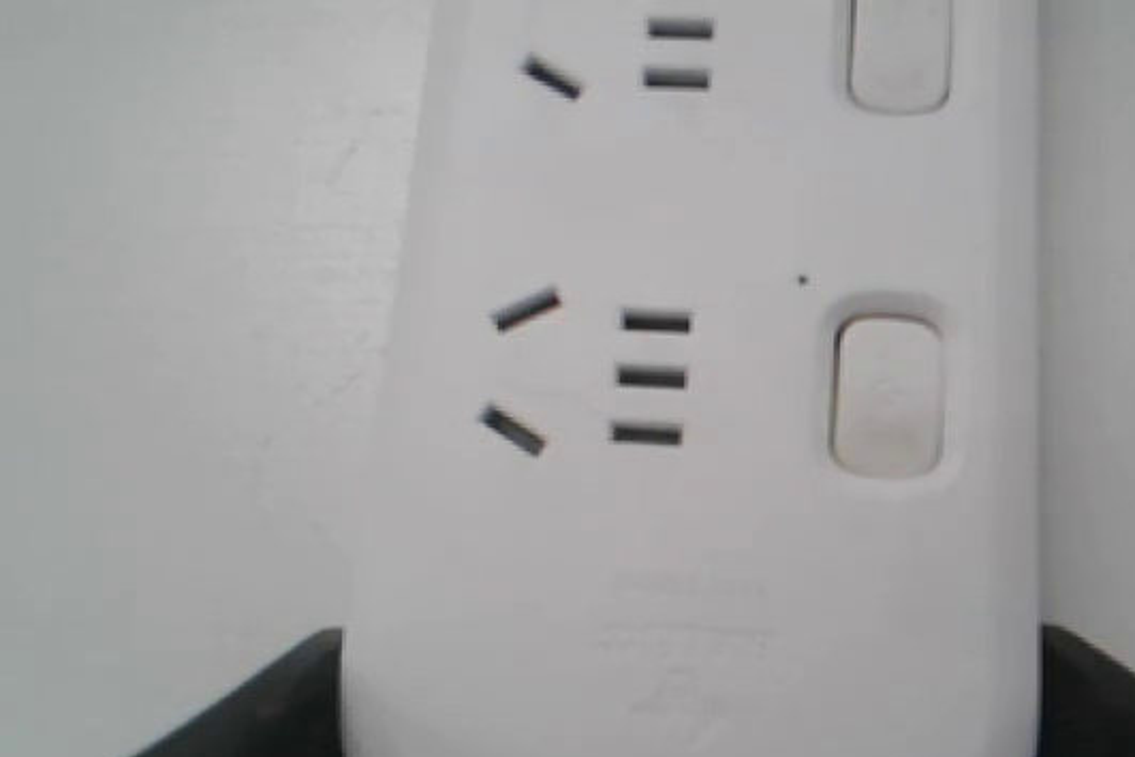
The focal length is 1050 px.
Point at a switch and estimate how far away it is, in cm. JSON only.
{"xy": [890, 362], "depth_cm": 11.0}
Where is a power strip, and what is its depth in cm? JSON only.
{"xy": [695, 621], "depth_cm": 10.2}
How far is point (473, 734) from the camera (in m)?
0.101
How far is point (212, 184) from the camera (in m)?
0.152
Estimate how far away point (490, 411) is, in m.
0.110
